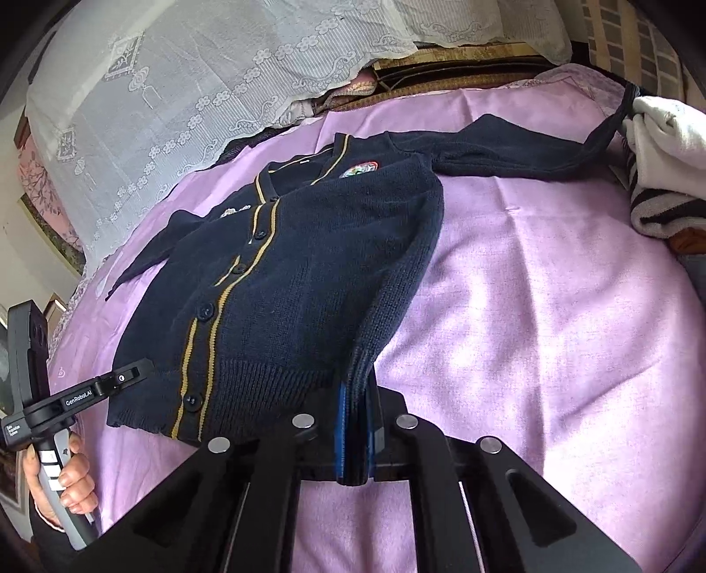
Which one is farther, camera-wise: the spot at (518,377) or the spot at (273,213)?
the spot at (273,213)
please estimate depth for the spot at (339,420)
80 mm
The spot at (559,441) and the spot at (339,420): distance?
96 mm
